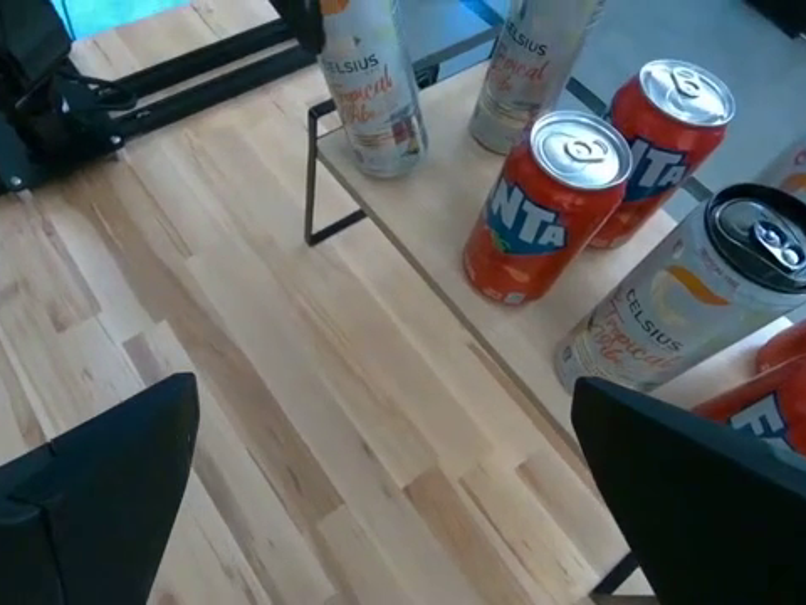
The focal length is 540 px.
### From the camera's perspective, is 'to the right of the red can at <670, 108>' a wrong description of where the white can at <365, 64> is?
Yes.

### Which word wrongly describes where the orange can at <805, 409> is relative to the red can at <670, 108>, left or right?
Left.

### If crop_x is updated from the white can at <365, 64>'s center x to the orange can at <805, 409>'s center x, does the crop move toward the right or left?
Right.

